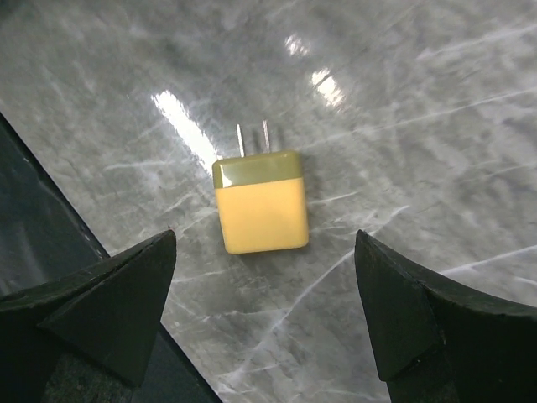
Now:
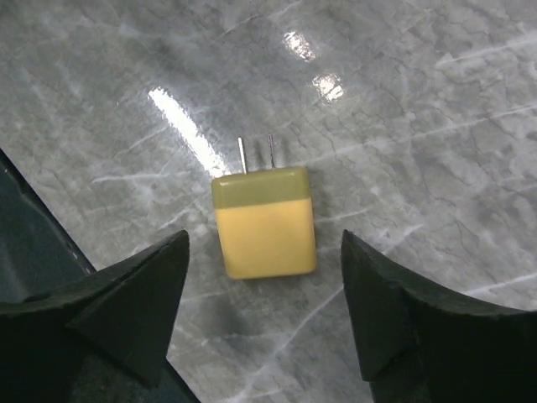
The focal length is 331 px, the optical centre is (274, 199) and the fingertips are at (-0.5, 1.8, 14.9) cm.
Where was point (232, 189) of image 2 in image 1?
[231, 170]
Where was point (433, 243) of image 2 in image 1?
[418, 222]
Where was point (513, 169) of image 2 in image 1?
[491, 152]
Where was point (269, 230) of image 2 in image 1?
[265, 208]
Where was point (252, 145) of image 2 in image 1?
[251, 134]
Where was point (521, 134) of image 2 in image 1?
[498, 120]
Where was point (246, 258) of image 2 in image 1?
[243, 234]
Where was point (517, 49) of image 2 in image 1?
[492, 43]
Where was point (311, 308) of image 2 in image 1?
[305, 286]
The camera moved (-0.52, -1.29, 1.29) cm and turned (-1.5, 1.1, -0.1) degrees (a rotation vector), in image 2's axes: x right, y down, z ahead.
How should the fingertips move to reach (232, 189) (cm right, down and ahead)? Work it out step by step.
In image 1: (231, 170)
Lens distortion: small
Without the rotation = (231, 170) rotated by (1.5, -1.1, 0.1) degrees = (224, 161)
Shift in y = 161 - 189 = -28 px
Pixels from centre = 161 - 199 = -38 px
Depth = (focal length * move down - pixels from centre * move ahead) / shift = (331 * (-1.29) - (-38) * 1.29) / (-28) = (-426.99 - (-49.02)) / (-28) = -377.97 / (-28) = 13.5 cm
Right of the camera = (x - centre x) * depth / focal length = (232 - 274) * 13.5 / 331 = -1.7 cm
Down from the camera = (y - centre y) * depth / focal length = (189 - 199) * 13.5 / 331 = -0.4 cm
Offset = (right, down, depth) - fingertips = (-1.7, -0.4, 13.5) - (-0.5, 1.8, 14.9) = (-1.2, -2.2, -1.4) cm
If I closed now, would that point be between the fingertips? no
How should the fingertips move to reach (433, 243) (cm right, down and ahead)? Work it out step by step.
In image 1: (418, 222)
Lens distortion: small
Without the rotation = (418, 222) rotated by (1.5, -1.1, 0.1) degrees = (410, 213)
Shift in y = 213 - 243 = -30 px
Pixels from centre = 213 - 199 = 14 px
Depth = (focal length * move down - pixels from centre * move ahead) / shift = (331 * (-1.29) - 14 * 1.29) / (-30) = (-426.99 - 18.06) / (-30) = -445.05 / (-30) = 14.8 cm
Right of the camera = (x - centre x) * depth / focal length = (433 - 274) * 14.8 / 331 = 7.1 cm
Down from the camera = (y - centre y) * depth / focal length = (243 - 199) * 14.8 / 331 = 2.0 cm
Offset = (right, down, depth) - fingertips = (7.1, 2.0, 14.8) - (-0.5, 1.8, 14.9) = (7.6, 0.2, -0.1) cm
If I closed now, would that point be between the fingertips? no
